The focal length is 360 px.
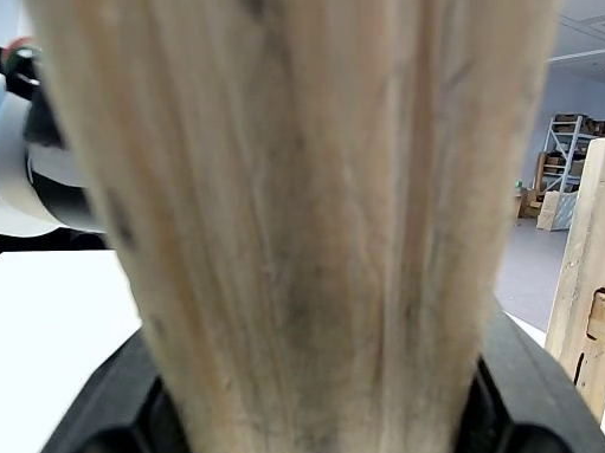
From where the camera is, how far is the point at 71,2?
0.186 feet

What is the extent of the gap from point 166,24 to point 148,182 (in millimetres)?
25

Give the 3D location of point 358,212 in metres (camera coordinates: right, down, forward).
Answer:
(0.008, -0.002, 0.053)

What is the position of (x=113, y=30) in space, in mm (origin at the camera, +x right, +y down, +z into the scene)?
(-27, -28, 53)

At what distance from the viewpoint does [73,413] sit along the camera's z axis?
0.066m

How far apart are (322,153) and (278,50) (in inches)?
0.69

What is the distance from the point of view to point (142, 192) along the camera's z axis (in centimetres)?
5.4

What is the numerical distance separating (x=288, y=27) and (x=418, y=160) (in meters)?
0.029

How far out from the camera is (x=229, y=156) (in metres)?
0.051

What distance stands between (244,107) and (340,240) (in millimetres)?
23

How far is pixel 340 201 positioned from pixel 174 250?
2.7cm

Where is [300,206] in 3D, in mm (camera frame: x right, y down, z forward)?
(0, -3, 53)

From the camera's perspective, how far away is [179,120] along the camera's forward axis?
1.95 inches

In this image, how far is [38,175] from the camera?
17.5 centimetres

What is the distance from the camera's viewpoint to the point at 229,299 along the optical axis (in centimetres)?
5.9

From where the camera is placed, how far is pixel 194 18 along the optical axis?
56 millimetres

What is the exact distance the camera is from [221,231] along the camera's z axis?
55 mm
